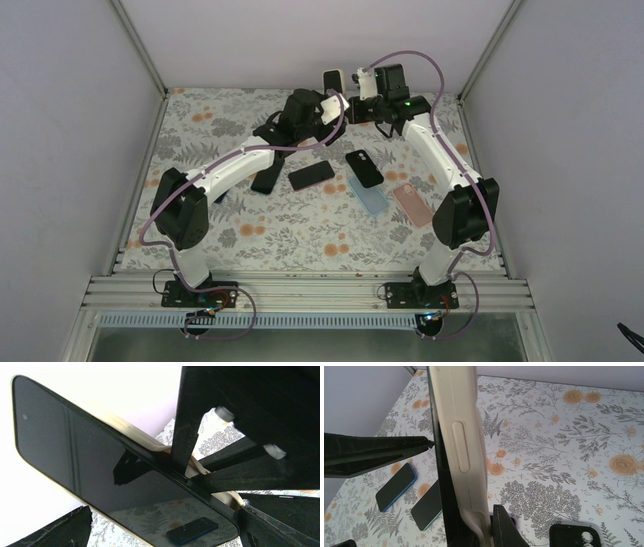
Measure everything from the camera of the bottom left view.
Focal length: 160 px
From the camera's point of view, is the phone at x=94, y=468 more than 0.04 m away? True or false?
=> True
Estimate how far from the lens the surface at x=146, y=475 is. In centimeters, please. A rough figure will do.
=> Around 9 cm
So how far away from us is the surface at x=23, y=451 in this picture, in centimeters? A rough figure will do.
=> Around 11 cm
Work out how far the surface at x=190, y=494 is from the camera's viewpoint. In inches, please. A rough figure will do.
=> Around 3 in
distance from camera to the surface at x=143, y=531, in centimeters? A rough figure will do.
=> Around 11 cm
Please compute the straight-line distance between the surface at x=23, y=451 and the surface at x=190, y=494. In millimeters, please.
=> Around 113 mm
